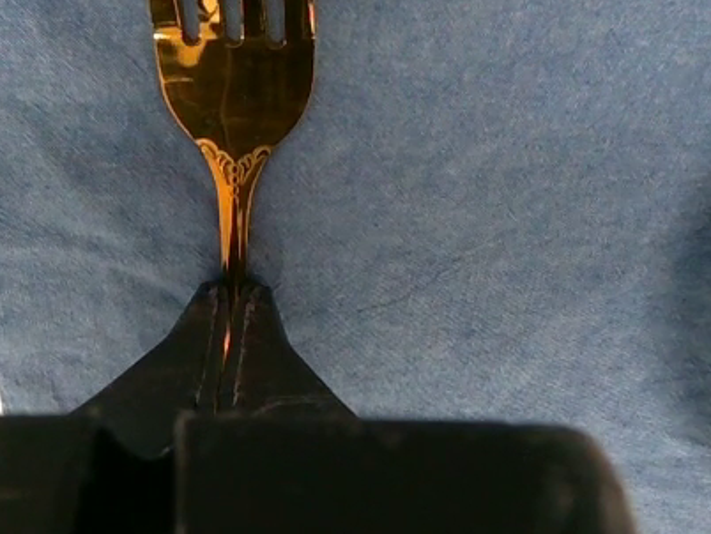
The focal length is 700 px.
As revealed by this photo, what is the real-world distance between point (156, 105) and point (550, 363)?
10.4 centimetres

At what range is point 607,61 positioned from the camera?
118 mm

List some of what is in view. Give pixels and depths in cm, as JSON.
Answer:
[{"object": "fork", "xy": [232, 83], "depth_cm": 11.2}]

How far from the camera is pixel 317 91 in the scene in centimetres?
11.7

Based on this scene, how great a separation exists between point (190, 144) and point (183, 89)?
1.3cm

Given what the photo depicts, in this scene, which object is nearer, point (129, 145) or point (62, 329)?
point (129, 145)

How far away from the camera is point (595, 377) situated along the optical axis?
169 mm

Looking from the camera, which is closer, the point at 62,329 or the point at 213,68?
the point at 213,68

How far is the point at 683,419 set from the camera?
0.181 m

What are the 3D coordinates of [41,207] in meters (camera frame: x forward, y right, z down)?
(0.129, -0.061, -0.011)

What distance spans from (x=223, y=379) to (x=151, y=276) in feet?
0.183

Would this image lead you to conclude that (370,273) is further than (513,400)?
No

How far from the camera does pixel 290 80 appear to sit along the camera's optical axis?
0.113 m

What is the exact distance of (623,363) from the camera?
0.166 m

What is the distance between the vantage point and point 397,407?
0.172m

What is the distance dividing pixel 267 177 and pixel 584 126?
5.7 centimetres

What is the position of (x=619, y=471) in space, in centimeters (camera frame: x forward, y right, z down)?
(19.3, 6.8, 5.3)

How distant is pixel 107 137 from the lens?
0.393ft
